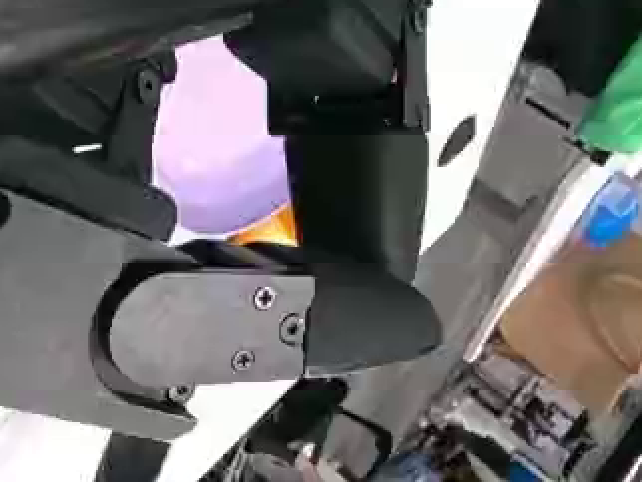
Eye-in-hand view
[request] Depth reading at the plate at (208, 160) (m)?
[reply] 0.39
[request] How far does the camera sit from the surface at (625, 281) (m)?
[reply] 1.40
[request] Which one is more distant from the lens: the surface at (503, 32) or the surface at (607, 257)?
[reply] surface at (607, 257)
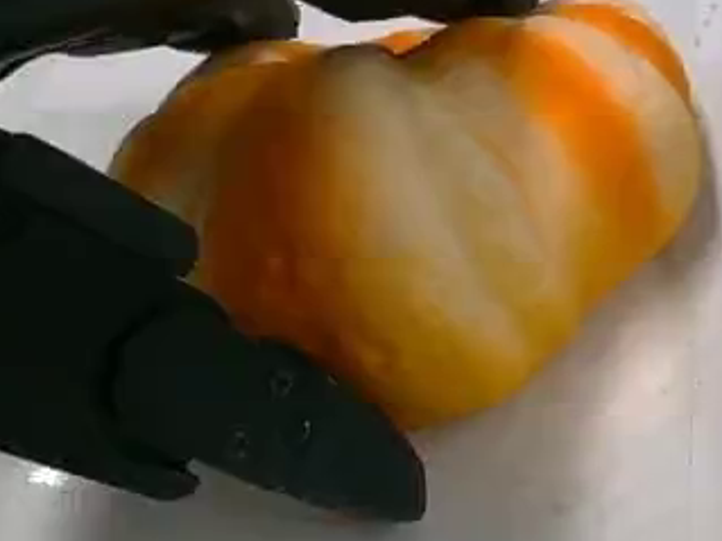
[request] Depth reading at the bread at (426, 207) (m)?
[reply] 0.12
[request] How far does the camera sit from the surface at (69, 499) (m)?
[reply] 0.16
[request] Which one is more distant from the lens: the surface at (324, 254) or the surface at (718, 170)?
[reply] surface at (718, 170)
